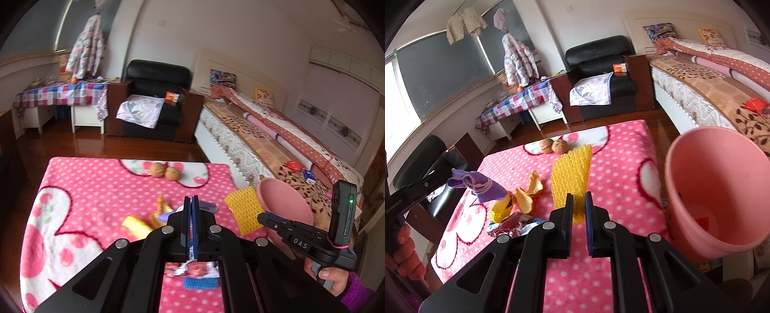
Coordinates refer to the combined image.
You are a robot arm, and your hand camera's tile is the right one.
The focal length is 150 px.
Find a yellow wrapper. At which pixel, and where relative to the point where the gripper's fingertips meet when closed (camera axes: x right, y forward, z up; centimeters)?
[500, 209], offset (-13.3, 8.9, -5.1)

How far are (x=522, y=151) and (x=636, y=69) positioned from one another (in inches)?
46.33

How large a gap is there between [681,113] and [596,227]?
0.896 metres

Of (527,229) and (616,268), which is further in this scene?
(527,229)

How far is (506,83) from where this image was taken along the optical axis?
158.7 cm

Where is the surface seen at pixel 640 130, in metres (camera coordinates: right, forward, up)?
(0.134, 0.296, 0.060)

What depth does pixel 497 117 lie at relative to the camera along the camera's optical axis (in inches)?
65.77

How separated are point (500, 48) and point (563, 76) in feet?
5.361

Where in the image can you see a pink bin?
[721, 193]

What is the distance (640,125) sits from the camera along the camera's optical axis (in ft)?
0.992

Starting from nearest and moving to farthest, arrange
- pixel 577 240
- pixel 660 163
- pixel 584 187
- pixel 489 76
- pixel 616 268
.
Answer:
pixel 616 268
pixel 584 187
pixel 577 240
pixel 660 163
pixel 489 76

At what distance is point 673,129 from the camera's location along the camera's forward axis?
984mm

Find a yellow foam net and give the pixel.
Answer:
(571, 173)

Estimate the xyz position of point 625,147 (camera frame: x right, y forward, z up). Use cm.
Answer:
(9.2, 27.5, 2.1)

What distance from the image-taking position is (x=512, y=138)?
6.535ft

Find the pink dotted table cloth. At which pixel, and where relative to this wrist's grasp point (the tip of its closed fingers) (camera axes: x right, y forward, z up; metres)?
(620, 168), offset (0.071, 0.117, 0.019)

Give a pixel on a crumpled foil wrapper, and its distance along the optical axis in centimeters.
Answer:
[513, 224], 20.9 centimeters

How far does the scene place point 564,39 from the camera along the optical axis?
58.50 inches

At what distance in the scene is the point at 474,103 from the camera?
5.523 feet

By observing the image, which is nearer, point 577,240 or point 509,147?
point 577,240

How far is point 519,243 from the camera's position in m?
0.068

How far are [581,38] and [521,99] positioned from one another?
1.116 m
